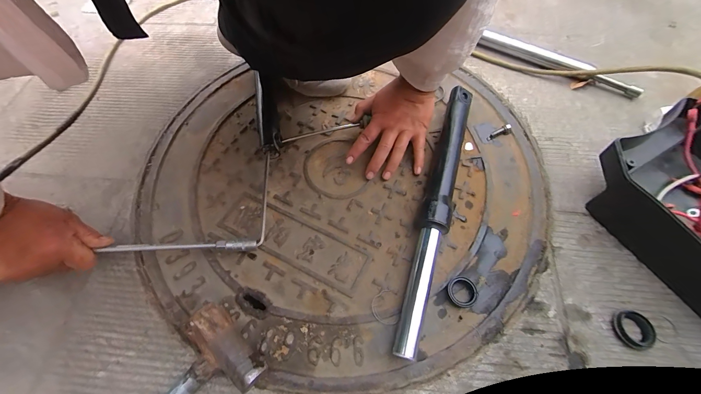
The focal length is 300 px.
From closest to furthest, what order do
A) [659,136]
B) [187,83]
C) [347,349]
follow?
[347,349] < [659,136] < [187,83]

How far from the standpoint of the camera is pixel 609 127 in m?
0.49

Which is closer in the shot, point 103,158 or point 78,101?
point 103,158

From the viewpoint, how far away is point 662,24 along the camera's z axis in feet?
2.10

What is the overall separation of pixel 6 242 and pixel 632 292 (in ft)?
2.36

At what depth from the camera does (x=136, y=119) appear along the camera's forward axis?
1.708ft

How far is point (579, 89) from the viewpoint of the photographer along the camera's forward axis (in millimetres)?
542

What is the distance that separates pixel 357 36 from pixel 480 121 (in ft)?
0.96

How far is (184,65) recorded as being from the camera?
591mm

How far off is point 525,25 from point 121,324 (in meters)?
0.86

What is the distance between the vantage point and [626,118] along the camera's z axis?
0.51 meters

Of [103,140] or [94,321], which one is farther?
[103,140]

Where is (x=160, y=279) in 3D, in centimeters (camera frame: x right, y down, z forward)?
(-24.7, 10.7, 39.1)

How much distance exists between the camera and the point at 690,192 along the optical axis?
43.1 cm

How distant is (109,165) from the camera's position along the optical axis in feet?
1.54

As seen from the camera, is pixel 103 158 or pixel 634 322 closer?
pixel 634 322

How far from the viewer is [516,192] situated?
17.52 inches

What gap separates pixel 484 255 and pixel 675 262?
0.20m

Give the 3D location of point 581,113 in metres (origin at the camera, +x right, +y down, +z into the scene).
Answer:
(0.393, -0.142, 0.513)

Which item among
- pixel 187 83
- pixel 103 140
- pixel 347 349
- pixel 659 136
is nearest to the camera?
pixel 347 349

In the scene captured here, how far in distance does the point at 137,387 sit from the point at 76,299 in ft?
0.48

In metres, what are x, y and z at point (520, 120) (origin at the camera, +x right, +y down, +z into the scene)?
(0.285, -0.128, 0.507)

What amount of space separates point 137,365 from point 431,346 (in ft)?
1.10
